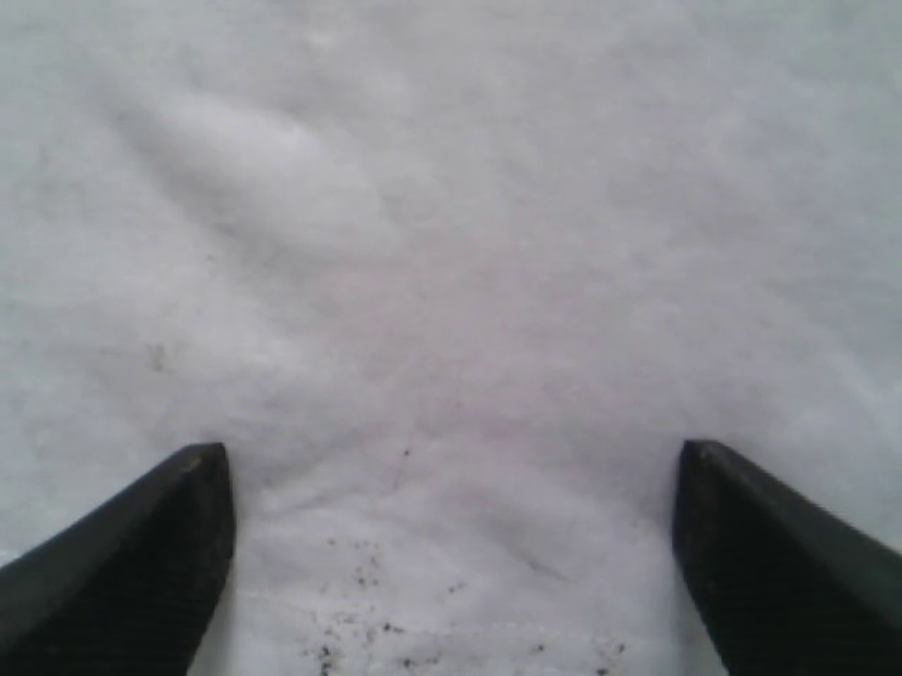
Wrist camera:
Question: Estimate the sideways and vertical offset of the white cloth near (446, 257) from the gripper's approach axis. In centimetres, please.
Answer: left 0.2 centimetres, up 4.0 centimetres

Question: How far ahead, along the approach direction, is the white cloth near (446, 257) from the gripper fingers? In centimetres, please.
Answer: 0.9 centimetres

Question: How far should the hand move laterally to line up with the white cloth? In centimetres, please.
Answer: left 0.2 centimetres

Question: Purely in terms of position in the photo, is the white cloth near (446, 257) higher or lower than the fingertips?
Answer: higher

